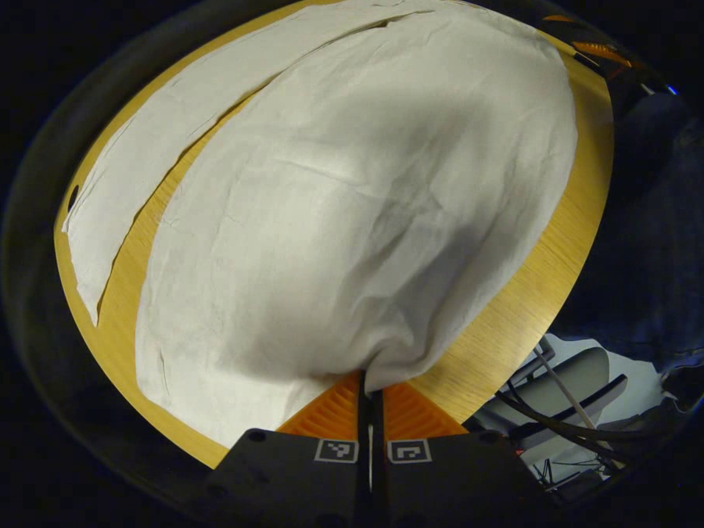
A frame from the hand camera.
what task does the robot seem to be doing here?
picking up or folding a white cloth
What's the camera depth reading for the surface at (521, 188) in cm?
12.6
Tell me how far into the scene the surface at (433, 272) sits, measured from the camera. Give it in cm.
13.3
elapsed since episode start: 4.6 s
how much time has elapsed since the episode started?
4.6 s
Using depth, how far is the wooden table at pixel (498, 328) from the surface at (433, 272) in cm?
6.5
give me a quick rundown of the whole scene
A gripper with orange fingers is pinching the edge of a wrinkled white cloth on a light wooden table. Another strip of white cloth lies to the left. Dark blue fabric is visible off the table on the right, with cables and other clutter below it.
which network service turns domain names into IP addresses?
DNS
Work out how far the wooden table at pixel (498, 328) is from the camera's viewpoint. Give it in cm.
13.8
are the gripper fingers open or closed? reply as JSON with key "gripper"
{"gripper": "closed"}
